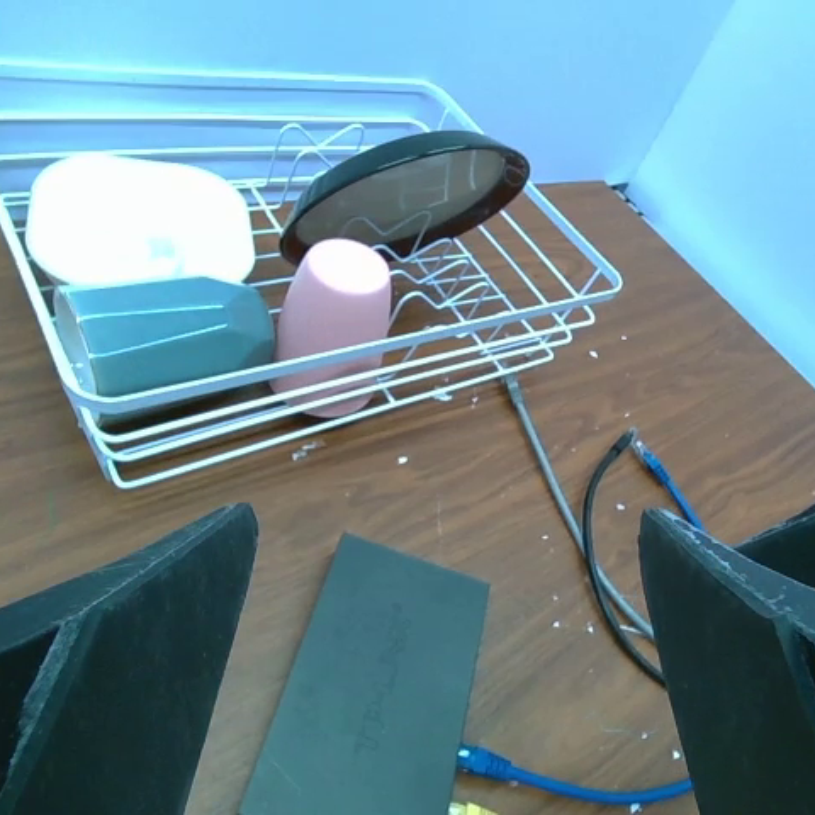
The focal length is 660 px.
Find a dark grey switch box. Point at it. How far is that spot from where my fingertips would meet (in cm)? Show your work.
Where the fingertips would meet: at (444, 522), depth ≈ 14.8 cm
Dark grey switch box: at (365, 730), depth ≈ 34.1 cm
Forward = object depth - fingertip depth = 34.1 - 14.8 = 19.3 cm
Right of the fingertips ≈ -5.2 cm
Down from the fingertips ≈ 14.1 cm
Total distance = √(forward² + right² + down²) = √(19.3² + (-5.2)² + 14.1²) = 24.5 cm
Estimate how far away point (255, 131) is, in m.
0.57
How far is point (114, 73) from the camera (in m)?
0.48
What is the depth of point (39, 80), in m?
0.46
